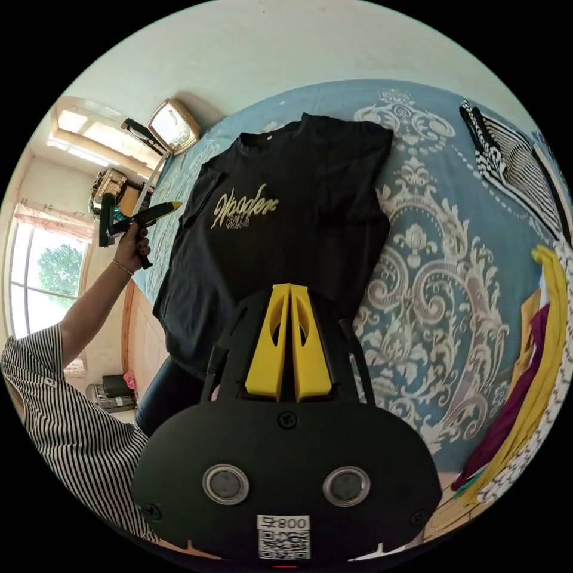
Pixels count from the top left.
Query: At what distance from the camera does pixel (388, 296) appear, in centimetres?
Result: 19.1
Query: How far into the scene is pixel (298, 163), counting from the camera, in centimetres?
Result: 28.3
Query: What's the distance to pixel (237, 261) from the camera position, in centimetres?
Result: 30.6
Query: distance from camera to pixel (225, 203), in centimetres?
Result: 36.7
Query: Which is the far one, pixel (253, 231) or pixel (384, 231)?
Result: pixel (253, 231)
